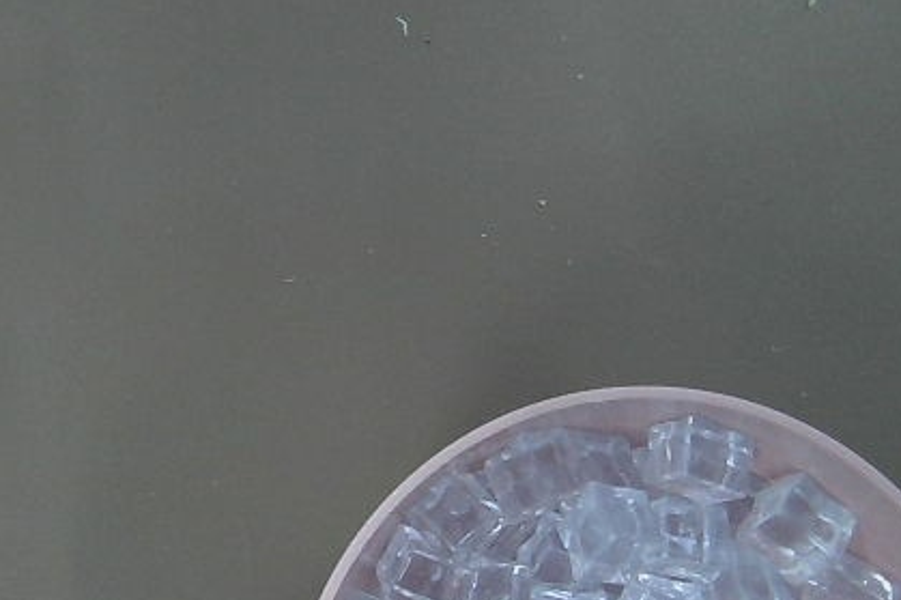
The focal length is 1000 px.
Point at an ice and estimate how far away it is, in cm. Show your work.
Pixel: (697, 461)
Opposite edges: (649, 448), (752, 469)
Size in pixels = √((752 - 649)² + (469 - 448)²) = 105 px
True size ≈ 3.0 cm
Distance from the camera = focal length × true size / size in pixels = 1000 × 3.0 / 105 = 28.6 cm
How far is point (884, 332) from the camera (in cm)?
37.4
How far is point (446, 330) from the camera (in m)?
0.373
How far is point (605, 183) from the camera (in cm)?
37.5
